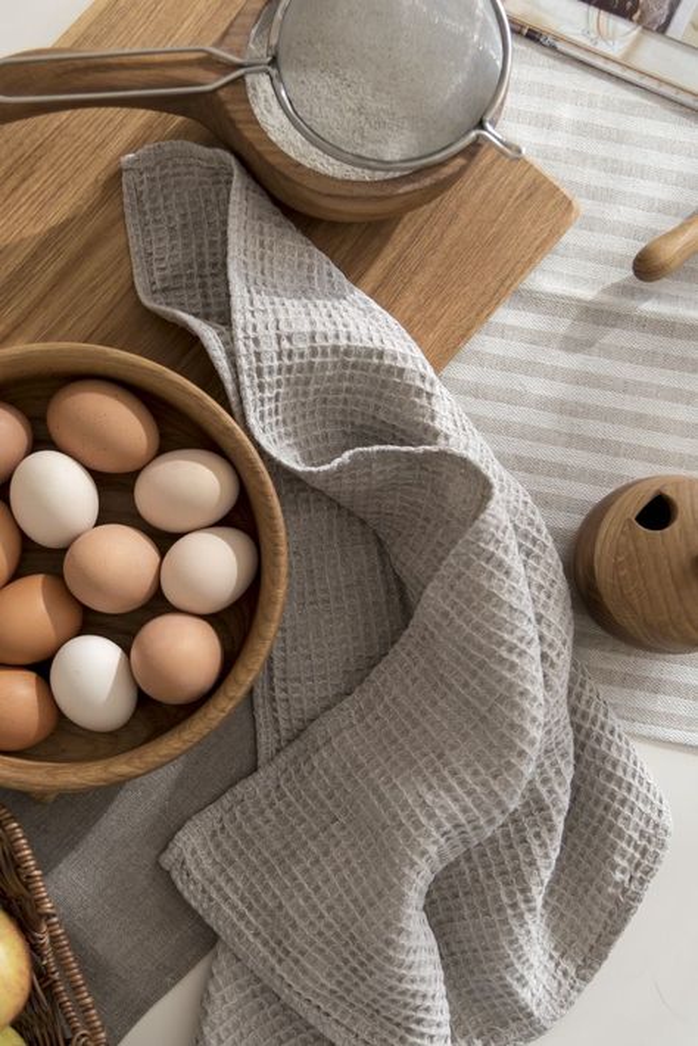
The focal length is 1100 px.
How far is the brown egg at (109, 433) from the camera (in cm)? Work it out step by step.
Edge pixels: (46, 426), (157, 426)
Physical size ≈ 6.0 cm
Size in pixels = 157 - 46 = 111 px
Depth = focal length · physical size / size in pixels = 1100 · 6.0 / 111 = 59.5 cm
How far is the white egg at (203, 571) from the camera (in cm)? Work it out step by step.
Edge pixels: (160, 569), (257, 569)
Physical size ≈ 5.3 cm
Size in pixels = 257 - 160 = 97 px
Depth = focal length · physical size / size in pixels = 1100 · 5.3 / 97 = 60.1 cm
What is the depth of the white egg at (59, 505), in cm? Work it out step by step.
Edge pixels: (53, 450), (53, 549)
Physical size ≈ 5.3 cm
Size in pixels = 549 - 450 = 99 px
Depth = focal length · physical size / size in pixels = 1100 · 5.3 / 99 = 58.9 cm
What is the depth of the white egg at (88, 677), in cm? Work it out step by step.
Edge pixels: (93, 635), (93, 732)
Physical size ≈ 5.2 cm
Size in pixels = 732 - 635 = 97 px
Depth = focal length · physical size / size in pixels = 1100 · 5.2 / 97 = 59.0 cm
